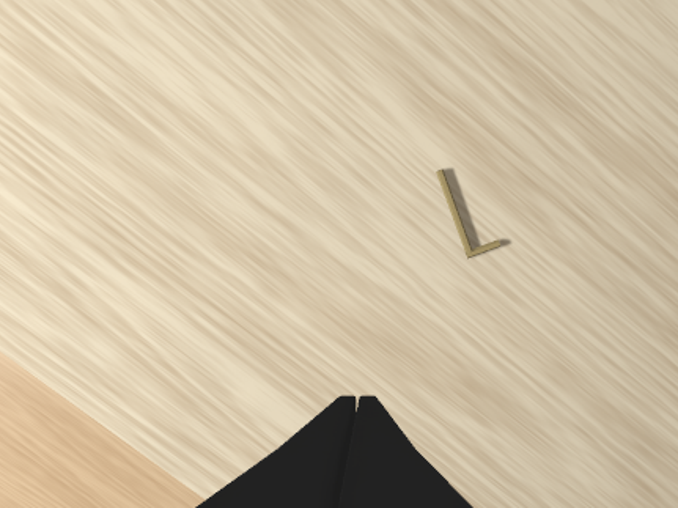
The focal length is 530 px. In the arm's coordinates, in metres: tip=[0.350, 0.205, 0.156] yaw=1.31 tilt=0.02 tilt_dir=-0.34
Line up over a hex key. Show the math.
Hex key: at (458, 220)
Going straight down, the gripper lands at: (383, 268)
Error right in the picture ≈ 0.036 m
Error up in the picture ≈ 0.024 m
Picture right, in the arm's axes = (cos(yaw), sin(yaw)) = (cos(1.31), sin(1.31)) = (0.258, 0.966)
Picture up, in the arm's axes = (-sin(yaw), cos(yaw)) = (-0.966, 0.258)
Move = error right × picture right + error up × picture up = 0.036 × (0.258, 0.966) + 0.024 × (-0.966, 0.258) = (-0.014, 0.041) m
Goal = tip + move = (0.350, 0.205) + (-0.014, 0.041) = (0.336, 0.246) m
Length of the move = √((-0.014)² + 0.041²) = 0.043 m
Lined up before the move (within 0.02 m)? 0.043 ≥ 0.02, so no
